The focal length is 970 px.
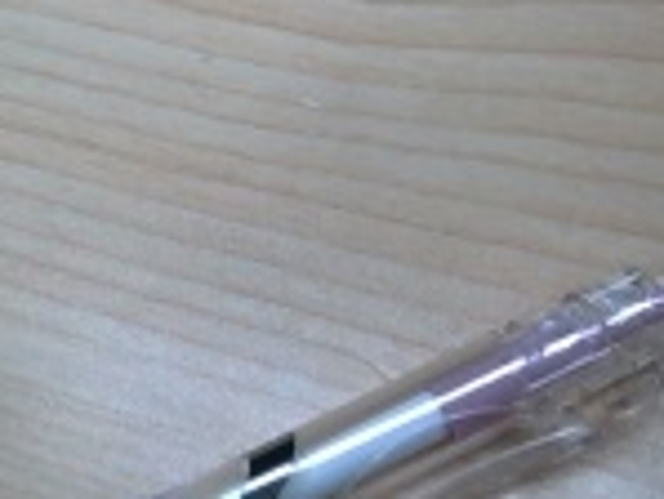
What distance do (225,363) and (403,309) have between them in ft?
0.076

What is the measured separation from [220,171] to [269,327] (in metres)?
0.027

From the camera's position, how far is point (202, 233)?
13.1 cm

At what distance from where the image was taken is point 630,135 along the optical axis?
0.439 ft

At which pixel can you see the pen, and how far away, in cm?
(309,487), 10.3 cm

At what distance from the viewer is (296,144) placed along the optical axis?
0.455ft

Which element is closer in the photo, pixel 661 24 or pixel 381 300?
pixel 381 300

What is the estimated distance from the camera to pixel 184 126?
14.3 cm

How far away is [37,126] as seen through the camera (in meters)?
0.146

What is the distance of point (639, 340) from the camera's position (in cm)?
11.3

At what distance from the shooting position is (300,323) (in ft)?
0.400

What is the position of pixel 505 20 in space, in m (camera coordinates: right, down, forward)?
(0.025, -0.033, 0.148)

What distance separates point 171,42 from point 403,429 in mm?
76

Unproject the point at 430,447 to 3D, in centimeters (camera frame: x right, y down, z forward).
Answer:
(1.1, 2.2, 10.8)

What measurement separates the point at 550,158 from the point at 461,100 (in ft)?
0.052

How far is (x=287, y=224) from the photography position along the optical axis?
0.429 feet
